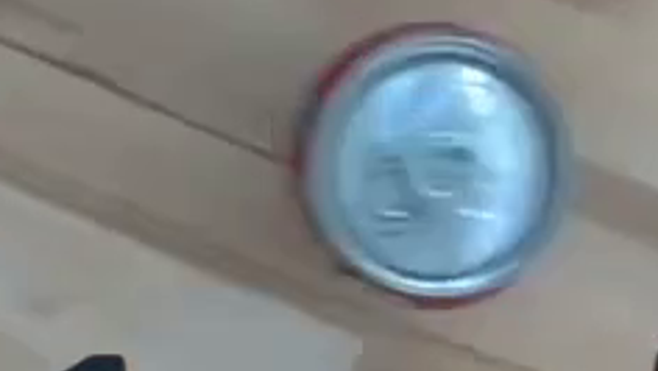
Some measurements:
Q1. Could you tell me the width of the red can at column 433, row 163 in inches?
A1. 2.4 inches.

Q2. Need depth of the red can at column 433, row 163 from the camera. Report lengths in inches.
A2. 7.5 inches.

